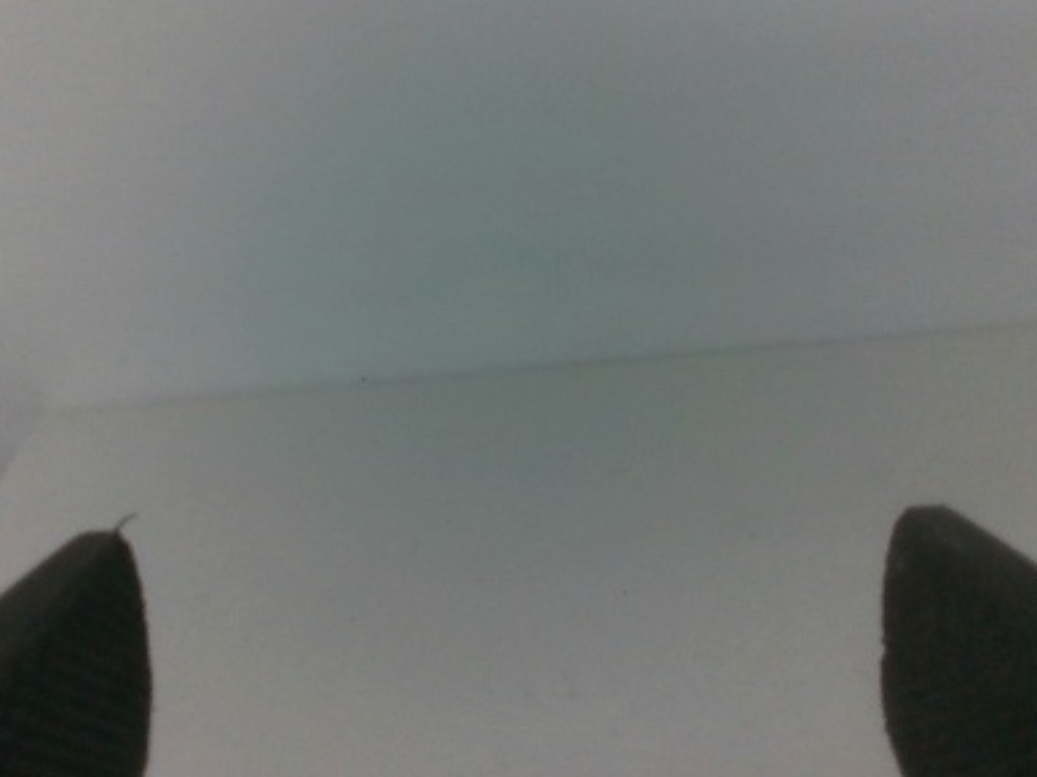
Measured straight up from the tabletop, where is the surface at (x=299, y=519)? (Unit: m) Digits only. 0.000
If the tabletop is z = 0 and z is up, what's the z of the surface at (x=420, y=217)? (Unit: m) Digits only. 0.092
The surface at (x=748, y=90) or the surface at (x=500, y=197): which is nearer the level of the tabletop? surface at (x=500, y=197)
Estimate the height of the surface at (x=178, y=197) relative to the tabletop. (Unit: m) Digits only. 0.115
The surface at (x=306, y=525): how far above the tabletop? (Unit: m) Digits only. 0.000
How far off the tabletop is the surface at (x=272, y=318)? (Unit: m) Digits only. 0.043
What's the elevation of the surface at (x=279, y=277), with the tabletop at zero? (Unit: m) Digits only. 0.066
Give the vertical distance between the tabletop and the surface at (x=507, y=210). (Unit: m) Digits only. 0.092
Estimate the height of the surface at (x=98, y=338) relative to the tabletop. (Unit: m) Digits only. 0.041
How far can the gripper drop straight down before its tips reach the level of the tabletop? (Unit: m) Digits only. 0.213
